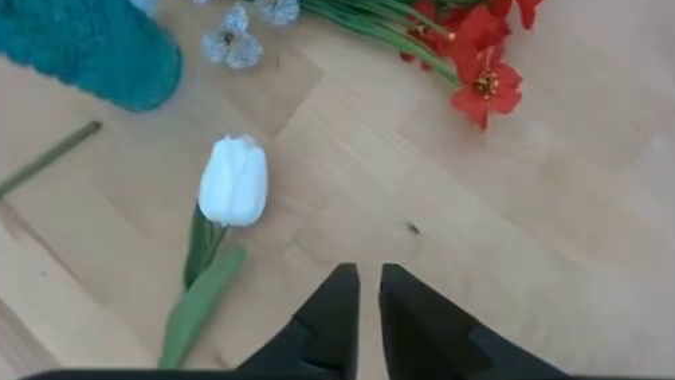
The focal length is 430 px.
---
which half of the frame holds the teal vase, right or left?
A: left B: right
A
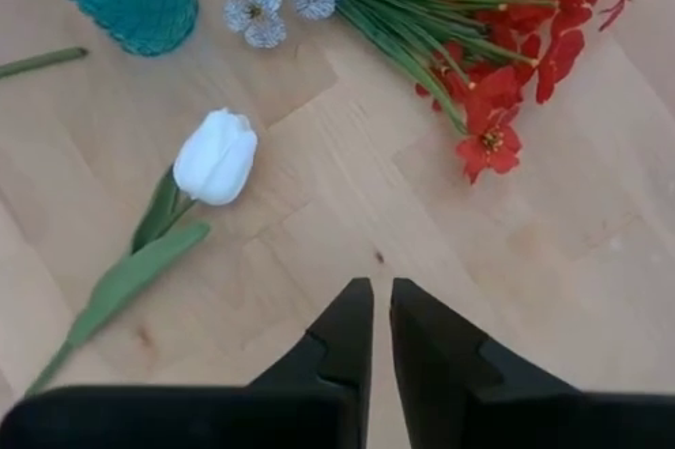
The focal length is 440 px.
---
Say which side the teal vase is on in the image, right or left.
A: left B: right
A
